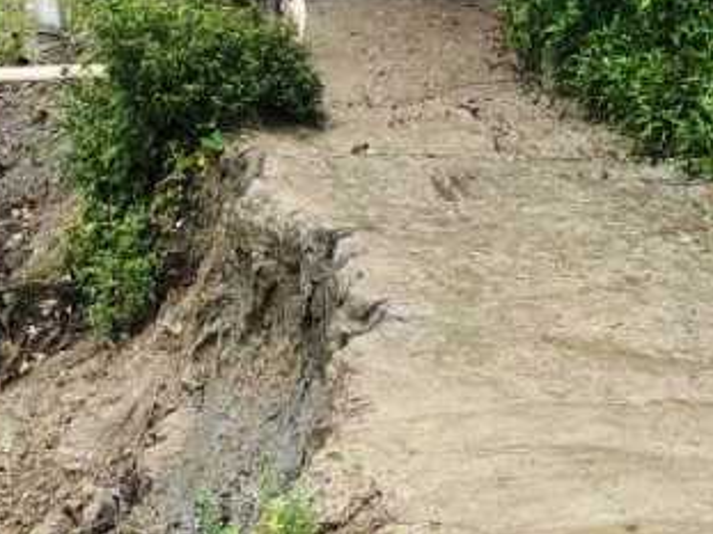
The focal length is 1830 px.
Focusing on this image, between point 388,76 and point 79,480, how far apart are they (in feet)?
12.4

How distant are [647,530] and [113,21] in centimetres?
449

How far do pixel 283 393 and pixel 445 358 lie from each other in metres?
0.97

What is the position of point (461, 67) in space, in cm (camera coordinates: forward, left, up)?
(979, -57, 107)

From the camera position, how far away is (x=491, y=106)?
889cm

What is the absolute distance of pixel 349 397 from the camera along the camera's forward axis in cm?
497

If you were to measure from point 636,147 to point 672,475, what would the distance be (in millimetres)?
3672

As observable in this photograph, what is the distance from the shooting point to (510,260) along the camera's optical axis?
20.2 ft

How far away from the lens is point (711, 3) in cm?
824

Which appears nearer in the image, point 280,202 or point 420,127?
point 280,202

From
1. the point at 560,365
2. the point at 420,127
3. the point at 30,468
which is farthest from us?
the point at 420,127

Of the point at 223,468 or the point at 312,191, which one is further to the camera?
the point at 312,191

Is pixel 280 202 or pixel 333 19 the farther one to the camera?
pixel 333 19

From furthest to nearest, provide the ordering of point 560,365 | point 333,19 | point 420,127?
point 333,19 → point 420,127 → point 560,365

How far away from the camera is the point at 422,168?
7473mm

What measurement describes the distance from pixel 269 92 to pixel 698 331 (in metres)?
3.20

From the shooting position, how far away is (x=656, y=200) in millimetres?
7015

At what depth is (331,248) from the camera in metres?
6.33

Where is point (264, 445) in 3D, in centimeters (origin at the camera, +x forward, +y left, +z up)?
(563, 28, -55)

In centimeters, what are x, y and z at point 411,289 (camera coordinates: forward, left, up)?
(576, -17, -7)

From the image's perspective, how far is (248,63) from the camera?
8.09 metres

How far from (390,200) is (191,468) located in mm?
1554

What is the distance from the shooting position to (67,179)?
10.1 metres
